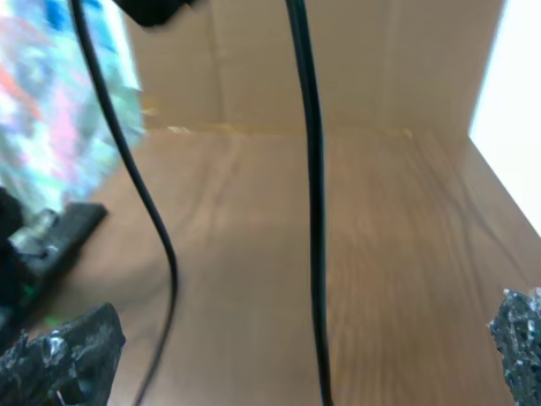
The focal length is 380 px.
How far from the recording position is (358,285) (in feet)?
1.70

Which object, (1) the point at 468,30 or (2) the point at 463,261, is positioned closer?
(2) the point at 463,261

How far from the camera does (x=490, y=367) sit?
407 mm

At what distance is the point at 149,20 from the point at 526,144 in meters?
0.68

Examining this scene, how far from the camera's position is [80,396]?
0.279 feet

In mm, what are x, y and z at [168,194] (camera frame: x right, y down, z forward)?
(-193, -17, 734)

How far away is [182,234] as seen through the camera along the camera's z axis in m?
0.63

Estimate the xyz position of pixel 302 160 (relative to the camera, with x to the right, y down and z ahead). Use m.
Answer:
(0.072, -0.092, 0.817)

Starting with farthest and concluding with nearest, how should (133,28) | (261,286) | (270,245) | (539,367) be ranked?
(133,28), (270,245), (261,286), (539,367)

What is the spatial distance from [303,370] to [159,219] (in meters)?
0.37

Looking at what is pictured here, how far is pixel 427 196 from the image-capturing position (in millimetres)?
687

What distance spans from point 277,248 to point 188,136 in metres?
0.48

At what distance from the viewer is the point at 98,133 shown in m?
1.04

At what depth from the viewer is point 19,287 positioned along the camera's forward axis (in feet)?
1.63

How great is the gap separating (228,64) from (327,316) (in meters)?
0.63

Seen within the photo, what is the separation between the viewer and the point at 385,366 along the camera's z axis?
0.42m

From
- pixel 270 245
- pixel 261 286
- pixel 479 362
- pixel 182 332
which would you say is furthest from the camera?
pixel 270 245

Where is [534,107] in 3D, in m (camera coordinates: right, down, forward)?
(0.453, -0.164, 0.606)

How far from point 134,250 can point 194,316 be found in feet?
0.58

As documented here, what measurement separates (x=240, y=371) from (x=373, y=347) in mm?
158

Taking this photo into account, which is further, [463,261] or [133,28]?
[133,28]

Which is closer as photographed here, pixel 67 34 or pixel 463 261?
pixel 463 261

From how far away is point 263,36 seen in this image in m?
0.82
